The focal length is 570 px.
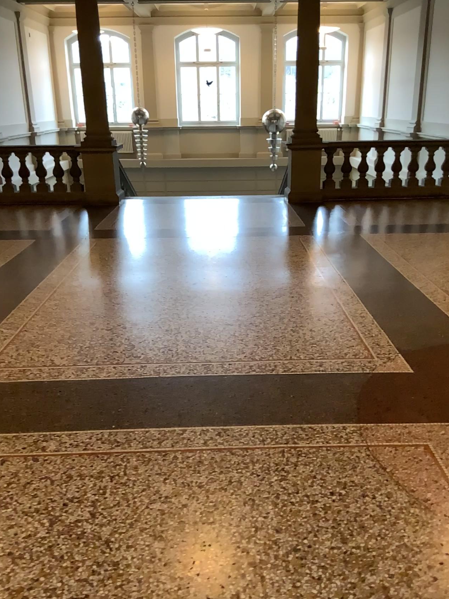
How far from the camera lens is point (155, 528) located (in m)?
2.11

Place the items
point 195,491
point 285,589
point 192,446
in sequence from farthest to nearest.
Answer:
point 192,446, point 195,491, point 285,589

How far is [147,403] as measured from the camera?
3003 mm

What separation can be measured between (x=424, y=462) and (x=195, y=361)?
5.01ft

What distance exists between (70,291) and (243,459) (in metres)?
2.81

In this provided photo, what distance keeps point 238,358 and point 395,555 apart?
1748 millimetres

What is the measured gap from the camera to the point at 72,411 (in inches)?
116

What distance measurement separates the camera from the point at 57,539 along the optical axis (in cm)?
207

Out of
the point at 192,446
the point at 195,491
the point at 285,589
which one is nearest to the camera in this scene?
the point at 285,589

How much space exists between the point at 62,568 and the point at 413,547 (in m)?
1.23

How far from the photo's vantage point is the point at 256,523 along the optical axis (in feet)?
6.97

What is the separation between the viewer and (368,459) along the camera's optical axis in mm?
2494

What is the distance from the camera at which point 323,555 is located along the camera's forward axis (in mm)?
1958

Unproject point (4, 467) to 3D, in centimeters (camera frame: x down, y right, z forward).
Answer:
(74, -97, 249)

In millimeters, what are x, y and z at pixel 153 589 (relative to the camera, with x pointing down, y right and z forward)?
(948, -234, 1838)

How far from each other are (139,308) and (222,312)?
66 centimetres

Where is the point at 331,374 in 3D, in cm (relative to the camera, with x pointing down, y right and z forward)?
(44, 63, 330)

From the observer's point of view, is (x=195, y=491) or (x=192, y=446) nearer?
(x=195, y=491)

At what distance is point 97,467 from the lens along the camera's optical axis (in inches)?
97.6

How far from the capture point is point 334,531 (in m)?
2.07

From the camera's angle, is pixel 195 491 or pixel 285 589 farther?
pixel 195 491

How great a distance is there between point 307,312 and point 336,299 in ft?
1.28
